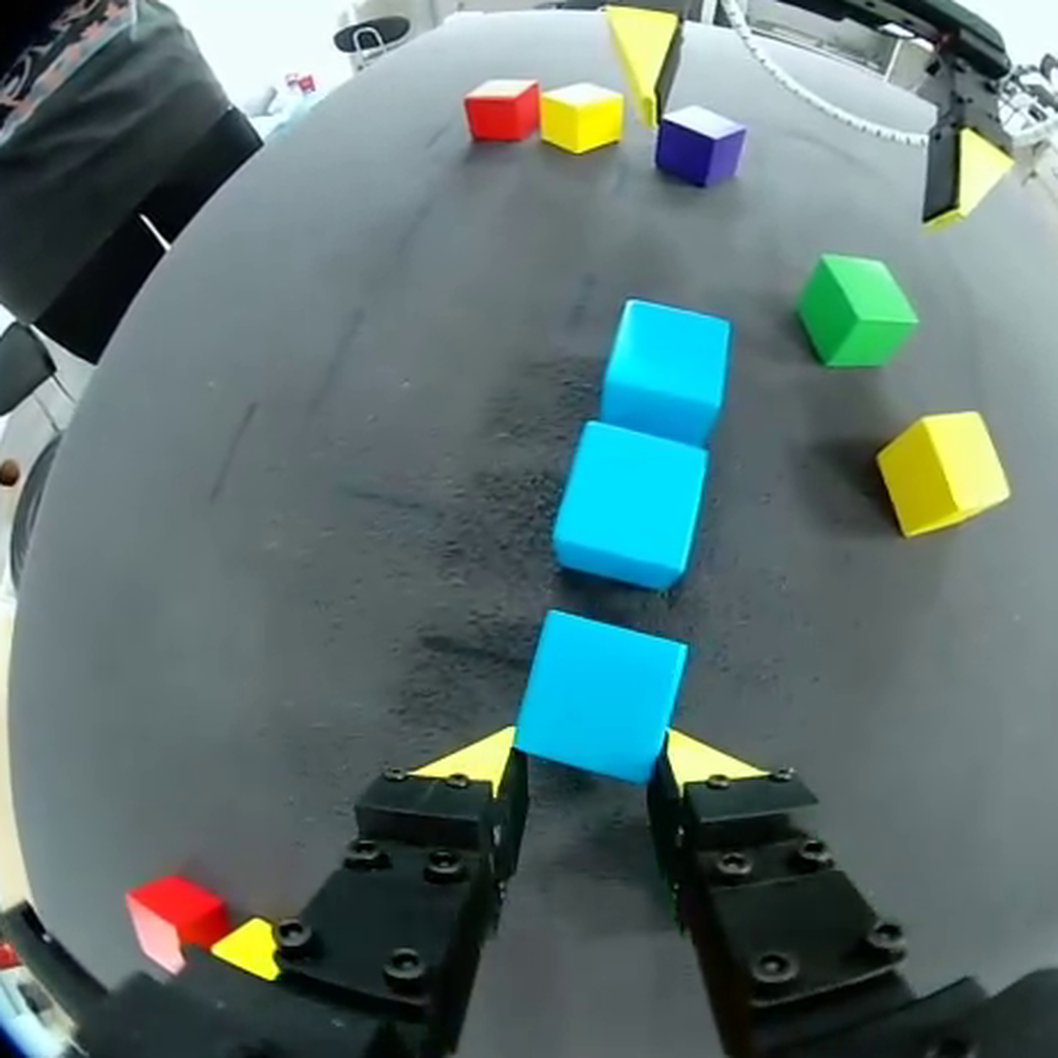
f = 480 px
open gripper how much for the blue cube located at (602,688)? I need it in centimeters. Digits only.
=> 3.1
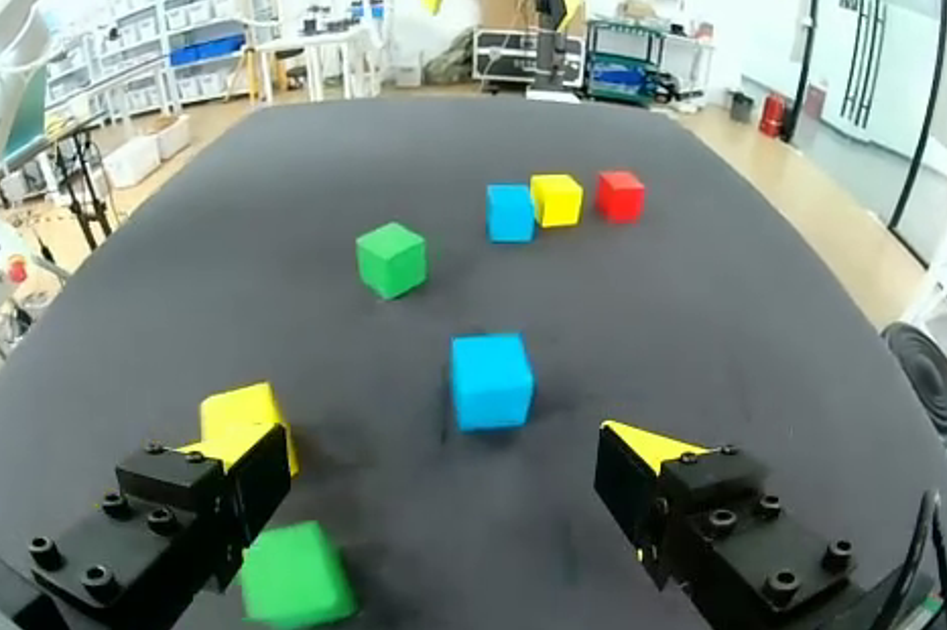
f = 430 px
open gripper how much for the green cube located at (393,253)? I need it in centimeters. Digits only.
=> 4.4
